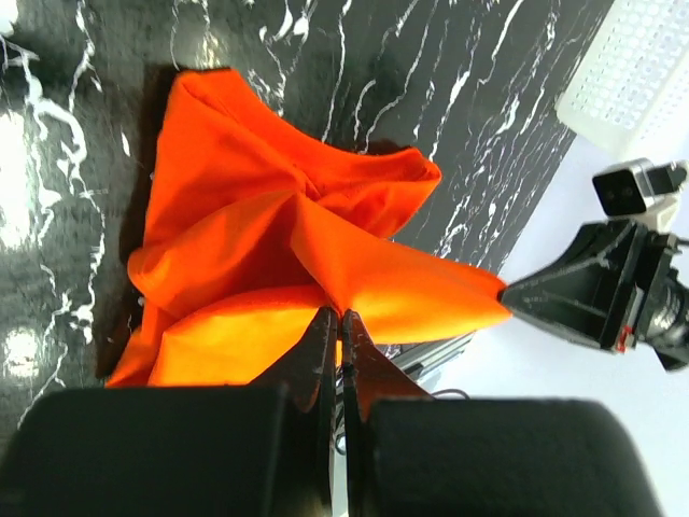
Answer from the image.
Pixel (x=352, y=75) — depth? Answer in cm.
26.3 centimeters

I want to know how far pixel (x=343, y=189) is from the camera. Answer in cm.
29.1 centimeters

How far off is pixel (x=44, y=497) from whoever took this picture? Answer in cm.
3.0 centimeters

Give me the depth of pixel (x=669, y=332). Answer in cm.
32.0 centimeters

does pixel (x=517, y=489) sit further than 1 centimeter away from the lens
yes

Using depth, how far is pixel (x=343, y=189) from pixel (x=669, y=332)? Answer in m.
0.273 meters

